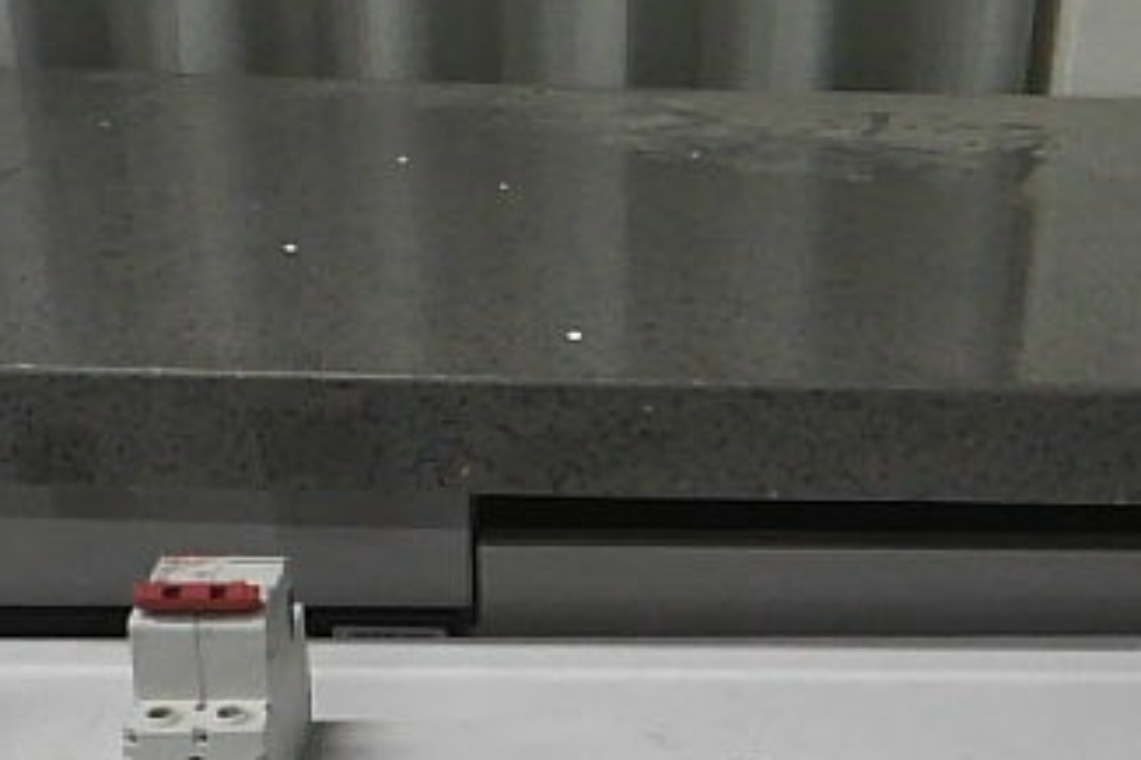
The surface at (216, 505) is 1.9 in above the table.
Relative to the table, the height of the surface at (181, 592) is 2.8 in.
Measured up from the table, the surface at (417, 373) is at 3.8 in.
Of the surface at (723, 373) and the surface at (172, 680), the surface at (172, 680) is lower.
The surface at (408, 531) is 1.5 in above the table.
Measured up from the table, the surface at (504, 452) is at 2.9 in.
